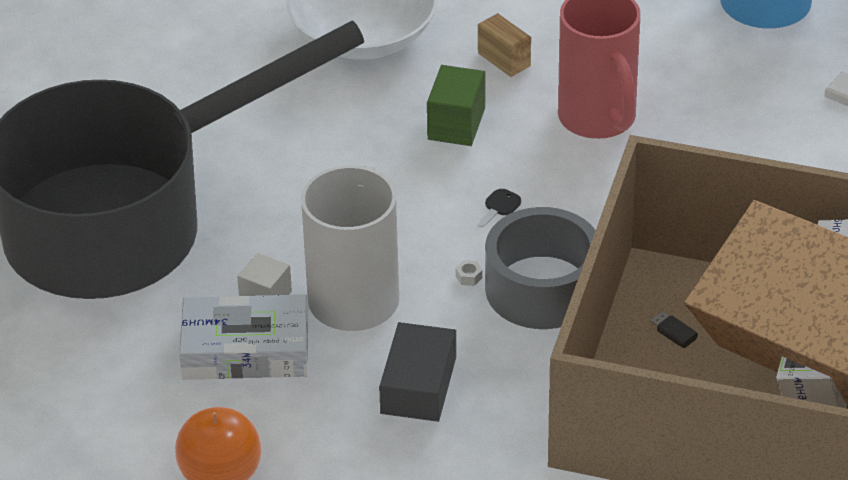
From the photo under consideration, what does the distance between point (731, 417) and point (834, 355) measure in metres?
0.088

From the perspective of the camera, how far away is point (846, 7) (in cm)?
247.9

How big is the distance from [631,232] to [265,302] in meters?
0.310

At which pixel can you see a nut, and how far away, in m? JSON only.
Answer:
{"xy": [470, 268], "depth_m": 2.230}

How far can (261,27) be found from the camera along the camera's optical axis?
97.35 inches

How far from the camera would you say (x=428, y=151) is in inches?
92.29

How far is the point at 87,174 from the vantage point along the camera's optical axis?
7.625 feet

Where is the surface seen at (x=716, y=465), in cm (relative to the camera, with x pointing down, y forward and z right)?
(16.9, 202.0, 21.9)

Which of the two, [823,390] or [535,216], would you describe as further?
[535,216]

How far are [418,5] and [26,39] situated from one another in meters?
0.360

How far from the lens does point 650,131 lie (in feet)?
7.737

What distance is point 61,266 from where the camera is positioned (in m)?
2.196

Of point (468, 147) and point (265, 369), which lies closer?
point (265, 369)

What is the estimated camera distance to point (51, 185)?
7.594 ft

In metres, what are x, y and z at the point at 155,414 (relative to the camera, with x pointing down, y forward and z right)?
(0.137, 2.123, -0.211)

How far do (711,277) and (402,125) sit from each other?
1.327 feet

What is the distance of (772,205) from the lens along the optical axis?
2171 millimetres

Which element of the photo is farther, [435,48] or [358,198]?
[435,48]
